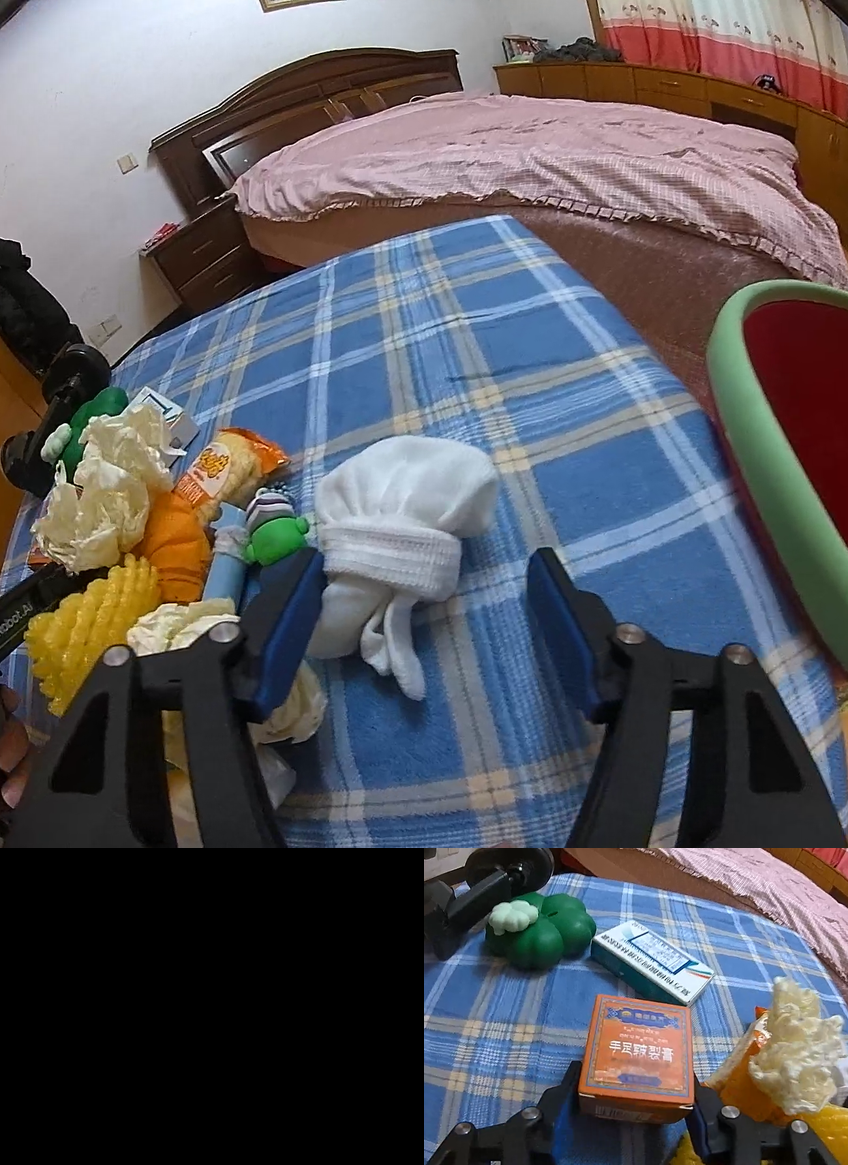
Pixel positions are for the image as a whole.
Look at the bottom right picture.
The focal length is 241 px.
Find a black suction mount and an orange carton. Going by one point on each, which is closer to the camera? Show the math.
Black suction mount: at (480, 891), depth ≈ 16.0 cm
Orange carton: at (639, 1050), depth ≈ 9.2 cm
Depths: 9.2 < 16.0
Closer to the camera: orange carton
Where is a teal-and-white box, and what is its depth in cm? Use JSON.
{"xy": [654, 960], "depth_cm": 17.4}
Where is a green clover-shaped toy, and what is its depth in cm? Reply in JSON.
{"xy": [542, 933], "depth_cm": 16.1}
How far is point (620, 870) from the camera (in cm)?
102.7
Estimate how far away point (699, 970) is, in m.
0.178
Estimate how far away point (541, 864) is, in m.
0.205
